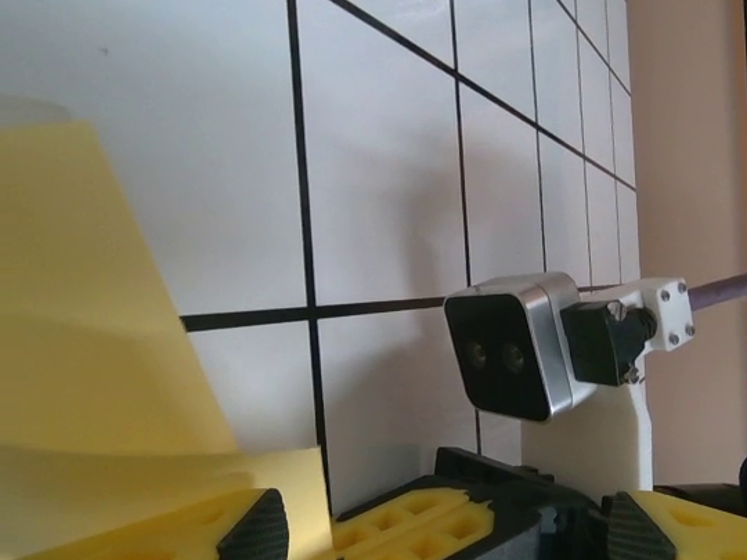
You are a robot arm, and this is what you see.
The fingertips would draw level with the paper at (100, 367) after a forward move of 0.9 inches.
In the camera picture, the jaws need to travel toward the paper at (100, 367) by going up.
In this image, the paper at (100, 367) sits on the gripper's left.
